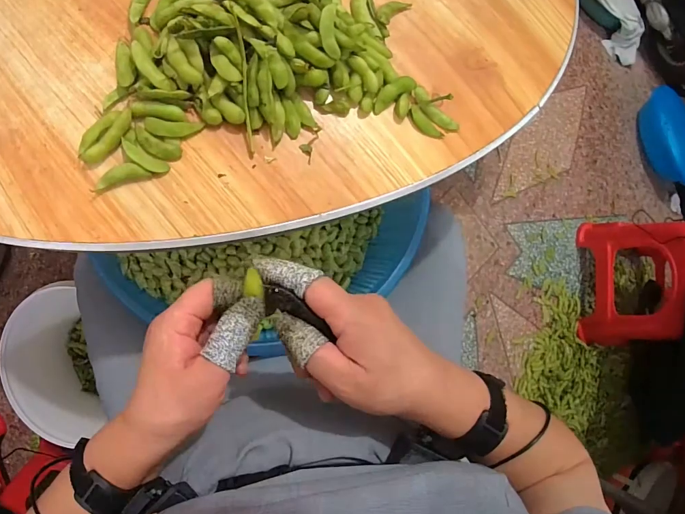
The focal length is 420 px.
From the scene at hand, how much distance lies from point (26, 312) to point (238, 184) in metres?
0.584

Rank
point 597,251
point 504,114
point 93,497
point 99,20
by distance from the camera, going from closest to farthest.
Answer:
1. point 93,497
2. point 99,20
3. point 504,114
4. point 597,251

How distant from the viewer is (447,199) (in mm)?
1173

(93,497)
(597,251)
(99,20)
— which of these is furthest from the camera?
(597,251)

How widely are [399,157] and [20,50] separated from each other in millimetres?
349

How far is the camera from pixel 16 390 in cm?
57.1

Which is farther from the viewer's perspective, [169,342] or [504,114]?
[504,114]

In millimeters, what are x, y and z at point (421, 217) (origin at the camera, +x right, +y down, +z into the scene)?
(94, -45, 482)

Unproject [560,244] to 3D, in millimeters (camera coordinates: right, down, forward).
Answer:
(741, -50, 1267)

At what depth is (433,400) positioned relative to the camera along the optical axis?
255 millimetres

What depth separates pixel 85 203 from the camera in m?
0.267

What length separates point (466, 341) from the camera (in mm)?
1174

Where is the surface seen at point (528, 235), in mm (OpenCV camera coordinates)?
(594, -71, 1226)

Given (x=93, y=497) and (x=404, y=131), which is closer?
(x=93, y=497)

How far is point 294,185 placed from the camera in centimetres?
30.7

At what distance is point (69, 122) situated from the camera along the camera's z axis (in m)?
0.268

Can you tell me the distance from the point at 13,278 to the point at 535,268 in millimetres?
1541

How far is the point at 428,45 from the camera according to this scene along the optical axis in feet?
1.140

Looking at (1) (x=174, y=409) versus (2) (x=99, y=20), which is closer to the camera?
(1) (x=174, y=409)

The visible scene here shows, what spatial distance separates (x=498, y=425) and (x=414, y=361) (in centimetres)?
9.3

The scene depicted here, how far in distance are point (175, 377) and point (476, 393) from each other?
0.200 meters

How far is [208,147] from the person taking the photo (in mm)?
292

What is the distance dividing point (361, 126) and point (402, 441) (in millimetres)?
249
